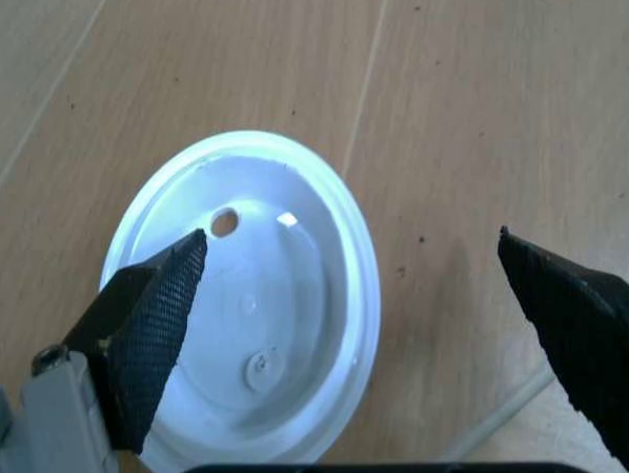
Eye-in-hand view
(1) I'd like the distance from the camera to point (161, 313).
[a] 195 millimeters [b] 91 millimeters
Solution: b
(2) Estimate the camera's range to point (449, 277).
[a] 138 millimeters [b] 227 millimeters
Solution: a
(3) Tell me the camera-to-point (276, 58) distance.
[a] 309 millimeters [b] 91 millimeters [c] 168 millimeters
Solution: c
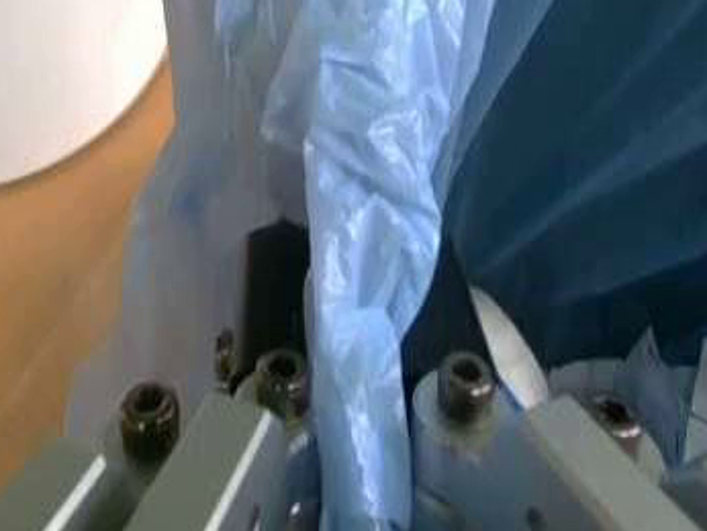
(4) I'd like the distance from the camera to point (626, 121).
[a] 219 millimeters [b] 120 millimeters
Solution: a
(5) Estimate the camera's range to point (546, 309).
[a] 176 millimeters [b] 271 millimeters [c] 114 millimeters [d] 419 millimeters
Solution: b
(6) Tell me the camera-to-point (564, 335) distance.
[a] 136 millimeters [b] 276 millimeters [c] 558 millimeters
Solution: b
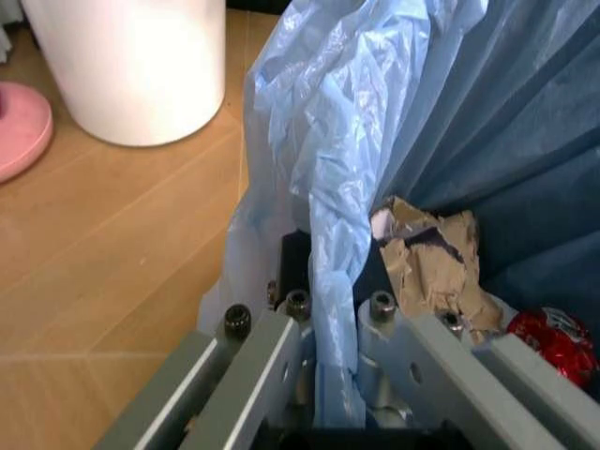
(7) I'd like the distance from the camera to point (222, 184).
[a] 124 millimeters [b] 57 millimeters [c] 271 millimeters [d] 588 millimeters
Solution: d
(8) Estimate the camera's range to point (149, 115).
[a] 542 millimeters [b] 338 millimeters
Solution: a
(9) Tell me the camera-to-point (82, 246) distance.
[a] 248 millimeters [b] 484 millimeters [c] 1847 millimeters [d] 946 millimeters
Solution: b
